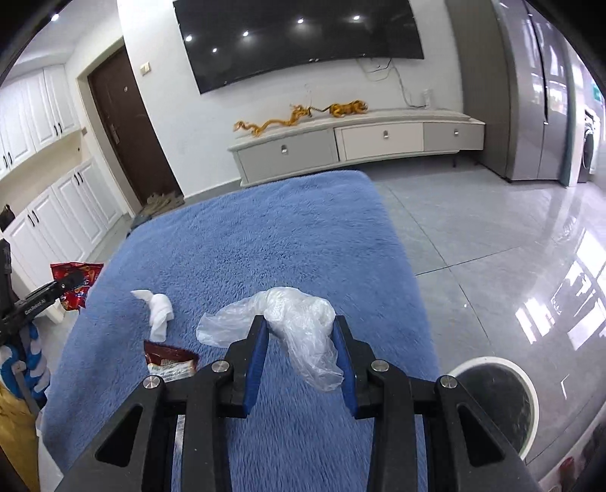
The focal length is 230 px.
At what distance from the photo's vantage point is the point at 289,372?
168 mm

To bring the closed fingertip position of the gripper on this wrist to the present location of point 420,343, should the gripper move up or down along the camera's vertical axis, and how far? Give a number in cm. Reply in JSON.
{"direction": "down", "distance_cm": 2.6}

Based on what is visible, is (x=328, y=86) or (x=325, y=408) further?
(x=328, y=86)

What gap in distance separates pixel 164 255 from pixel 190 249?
0.201 ft

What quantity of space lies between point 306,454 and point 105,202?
2871mm

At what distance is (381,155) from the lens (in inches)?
52.10

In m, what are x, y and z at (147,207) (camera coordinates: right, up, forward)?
(-1.688, 0.622, 2.140)

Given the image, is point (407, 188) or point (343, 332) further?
point (407, 188)

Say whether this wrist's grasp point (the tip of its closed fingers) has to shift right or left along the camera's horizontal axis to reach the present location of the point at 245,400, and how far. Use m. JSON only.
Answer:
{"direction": "left", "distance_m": 0.019}

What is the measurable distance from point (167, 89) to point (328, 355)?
1.89m

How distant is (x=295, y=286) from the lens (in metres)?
0.23

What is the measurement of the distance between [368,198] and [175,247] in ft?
1.06

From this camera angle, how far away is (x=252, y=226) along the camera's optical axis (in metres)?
0.34

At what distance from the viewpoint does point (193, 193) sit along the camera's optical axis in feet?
5.63

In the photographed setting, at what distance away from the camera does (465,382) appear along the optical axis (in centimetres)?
30.3

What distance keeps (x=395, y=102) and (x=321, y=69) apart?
58.4cm

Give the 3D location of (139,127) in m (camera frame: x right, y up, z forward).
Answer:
(-1.666, 1.428, 1.691)

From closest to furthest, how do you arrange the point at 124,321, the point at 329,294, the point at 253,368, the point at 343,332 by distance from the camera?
1. the point at 253,368
2. the point at 343,332
3. the point at 329,294
4. the point at 124,321

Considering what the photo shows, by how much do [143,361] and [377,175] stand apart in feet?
5.08

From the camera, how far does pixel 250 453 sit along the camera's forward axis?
123 millimetres

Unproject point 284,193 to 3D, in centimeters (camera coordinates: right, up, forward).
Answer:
(-2.5, 12.1, 38.6)

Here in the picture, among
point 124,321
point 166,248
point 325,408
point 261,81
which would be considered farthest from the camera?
point 261,81

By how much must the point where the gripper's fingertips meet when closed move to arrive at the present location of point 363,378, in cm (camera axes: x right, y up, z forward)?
(2.3, -0.6, -5.3)

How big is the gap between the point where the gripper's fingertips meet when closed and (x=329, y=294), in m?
0.09

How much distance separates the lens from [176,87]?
111.2 centimetres

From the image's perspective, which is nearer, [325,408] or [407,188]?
[325,408]

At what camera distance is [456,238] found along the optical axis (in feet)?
2.82
